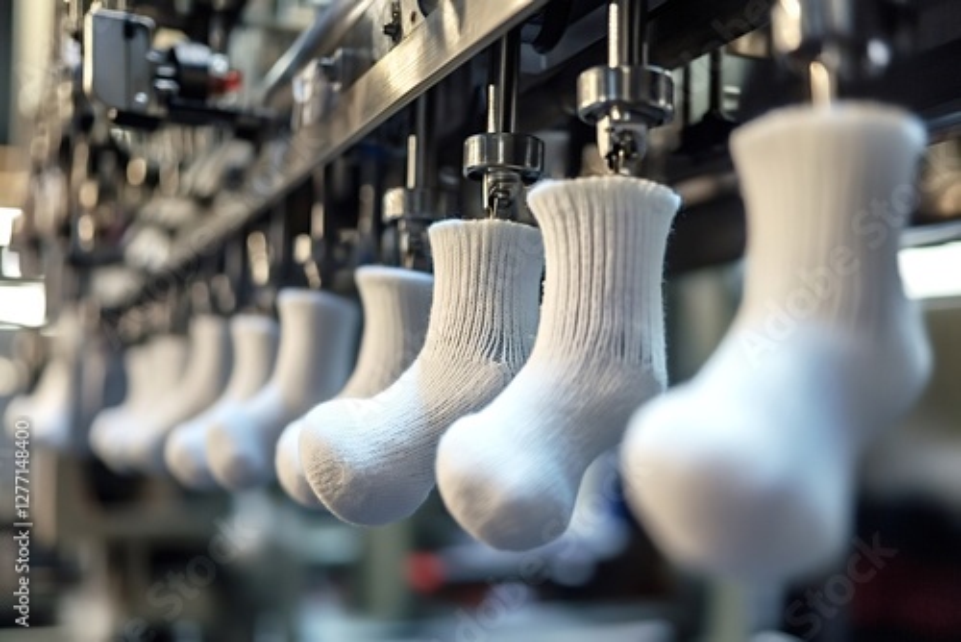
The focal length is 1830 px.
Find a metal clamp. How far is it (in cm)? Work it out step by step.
Pixel: (500, 139)
Edge pixels: (502, 216), (510, 33)
Size in pixels = sqrt((510 - 502)^2 + (216 - 33)^2) = 183 px
Physical size: about 11.1 cm
Distance from the camera = focal length * physical size / size in pixels = 1830 * 11.1 / 183 = 111.0 cm
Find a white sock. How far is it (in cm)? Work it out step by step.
Pixel: (792, 354)
Edge pixels: (719, 573), (869, 104)
Size in pixels = sqrt((869 - 719)^2 + (573 - 104)^2) = 492 px
Physical size: about 21.8 cm
Distance from the camera = focal length * physical size / size in pixels = 1830 * 21.8 / 492 = 81.1 cm
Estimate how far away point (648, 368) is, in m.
0.972
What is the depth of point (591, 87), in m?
0.978
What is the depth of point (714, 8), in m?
1.202
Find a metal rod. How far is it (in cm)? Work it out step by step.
Pixel: (504, 83)
Edge pixels: (498, 131), (512, 29)
Size in pixels = sqrt((512 - 498)^2 + (131 - 29)^2) = 103 px
Physical size: about 6.4 cm
Distance from the camera = focal length * physical size / size in pixels = 1830 * 6.4 / 103 = 113.7 cm
